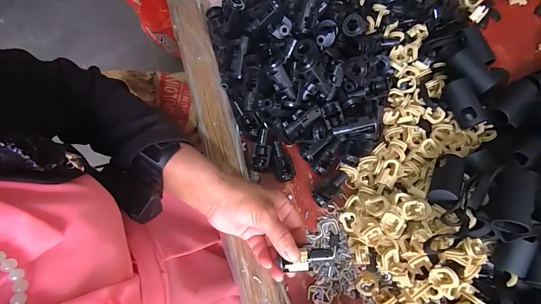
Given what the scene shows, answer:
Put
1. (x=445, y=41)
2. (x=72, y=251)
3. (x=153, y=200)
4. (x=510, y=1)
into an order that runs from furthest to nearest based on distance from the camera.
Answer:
(x=510, y=1), (x=445, y=41), (x=153, y=200), (x=72, y=251)

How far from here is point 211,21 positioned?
42.3 cm

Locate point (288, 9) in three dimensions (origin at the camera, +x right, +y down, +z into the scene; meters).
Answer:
(0.024, -0.186, 0.367)

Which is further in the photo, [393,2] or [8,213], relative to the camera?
[393,2]

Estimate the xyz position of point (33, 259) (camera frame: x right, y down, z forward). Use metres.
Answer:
(-0.143, 0.065, 0.169)

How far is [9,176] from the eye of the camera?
0.169 m

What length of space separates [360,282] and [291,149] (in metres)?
0.185

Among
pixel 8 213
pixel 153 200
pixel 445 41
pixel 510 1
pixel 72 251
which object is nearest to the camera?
pixel 8 213

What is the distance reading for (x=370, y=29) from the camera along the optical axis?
1.390 feet

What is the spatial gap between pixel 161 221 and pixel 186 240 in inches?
1.98

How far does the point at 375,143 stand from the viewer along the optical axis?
1.214 ft

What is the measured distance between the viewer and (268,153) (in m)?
0.368

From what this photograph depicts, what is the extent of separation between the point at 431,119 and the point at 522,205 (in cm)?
14.4

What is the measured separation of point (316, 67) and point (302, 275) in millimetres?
247

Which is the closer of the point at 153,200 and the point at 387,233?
the point at 153,200

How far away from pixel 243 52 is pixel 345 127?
0.163 metres

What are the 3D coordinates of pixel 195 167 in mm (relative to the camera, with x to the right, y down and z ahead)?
(-75, 16, 279)

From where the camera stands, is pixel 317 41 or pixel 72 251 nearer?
pixel 72 251

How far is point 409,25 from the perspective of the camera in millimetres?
415

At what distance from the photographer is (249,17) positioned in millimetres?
380

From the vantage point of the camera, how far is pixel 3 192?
0.170 meters

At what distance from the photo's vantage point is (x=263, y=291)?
1.059 ft

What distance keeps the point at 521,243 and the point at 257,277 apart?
11.07 inches
